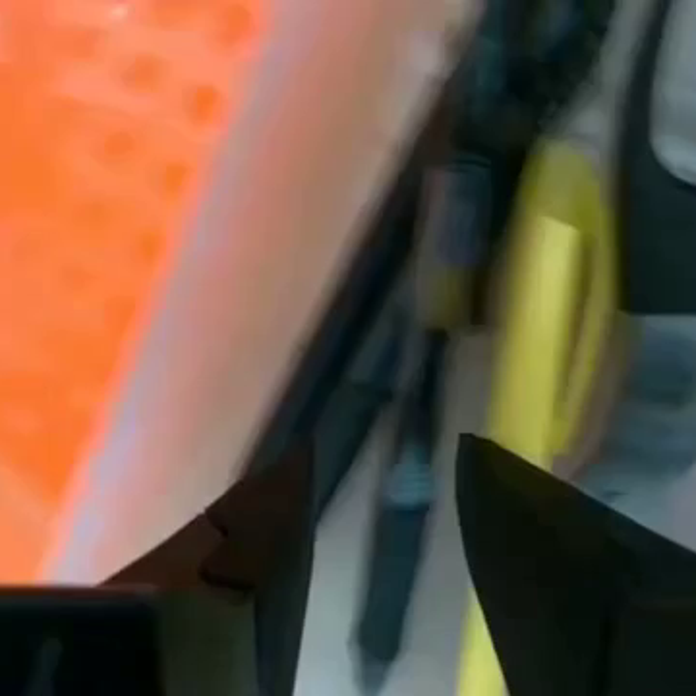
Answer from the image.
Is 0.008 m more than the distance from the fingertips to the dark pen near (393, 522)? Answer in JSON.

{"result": false}

